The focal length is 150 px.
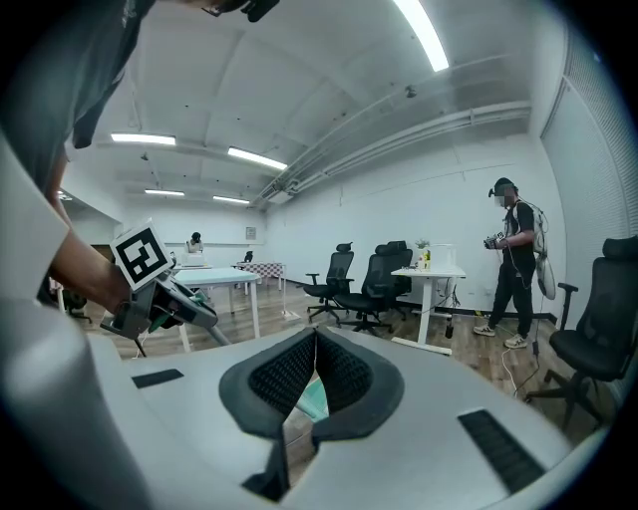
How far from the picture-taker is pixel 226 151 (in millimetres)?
2895

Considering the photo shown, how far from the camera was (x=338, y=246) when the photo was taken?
254.0 cm

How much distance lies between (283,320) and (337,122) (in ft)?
12.762

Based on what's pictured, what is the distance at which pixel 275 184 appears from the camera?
13.433 feet

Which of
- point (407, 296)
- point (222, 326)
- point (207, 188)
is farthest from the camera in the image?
point (207, 188)

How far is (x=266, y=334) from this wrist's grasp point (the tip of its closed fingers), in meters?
1.862

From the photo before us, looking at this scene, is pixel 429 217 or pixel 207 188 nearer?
pixel 429 217

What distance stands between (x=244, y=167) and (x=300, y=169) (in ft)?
4.854

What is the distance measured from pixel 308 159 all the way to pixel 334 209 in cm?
142.7

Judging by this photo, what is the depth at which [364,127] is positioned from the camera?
2429 millimetres

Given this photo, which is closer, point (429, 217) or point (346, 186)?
point (429, 217)

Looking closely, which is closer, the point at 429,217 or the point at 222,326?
the point at 222,326

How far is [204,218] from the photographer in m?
4.741

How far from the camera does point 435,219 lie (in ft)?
6.425

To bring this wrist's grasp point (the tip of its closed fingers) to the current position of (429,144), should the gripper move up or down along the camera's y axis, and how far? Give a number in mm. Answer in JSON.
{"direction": "up", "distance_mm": 1929}

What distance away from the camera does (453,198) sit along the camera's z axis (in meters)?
1.732

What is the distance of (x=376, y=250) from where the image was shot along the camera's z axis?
6.347ft

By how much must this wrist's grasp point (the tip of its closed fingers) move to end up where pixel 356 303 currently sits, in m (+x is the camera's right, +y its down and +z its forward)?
(0.392, 0.427, 1.293)

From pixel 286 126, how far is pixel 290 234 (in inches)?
123.03

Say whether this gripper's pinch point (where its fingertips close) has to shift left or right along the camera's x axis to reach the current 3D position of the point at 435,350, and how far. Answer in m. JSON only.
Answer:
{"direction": "right", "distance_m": 1.065}

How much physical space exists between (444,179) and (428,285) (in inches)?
74.94

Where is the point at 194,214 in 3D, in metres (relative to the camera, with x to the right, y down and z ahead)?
(-4.407, -1.428, 4.497)

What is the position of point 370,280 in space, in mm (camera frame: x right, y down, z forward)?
(675, 333, 1826)

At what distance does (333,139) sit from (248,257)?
157.29 inches

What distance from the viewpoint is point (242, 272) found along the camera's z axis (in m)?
1.615

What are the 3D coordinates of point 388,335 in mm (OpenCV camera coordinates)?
(808, 919, 1491)

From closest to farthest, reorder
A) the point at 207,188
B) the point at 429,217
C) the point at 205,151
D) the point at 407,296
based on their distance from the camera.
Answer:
the point at 429,217, the point at 407,296, the point at 205,151, the point at 207,188
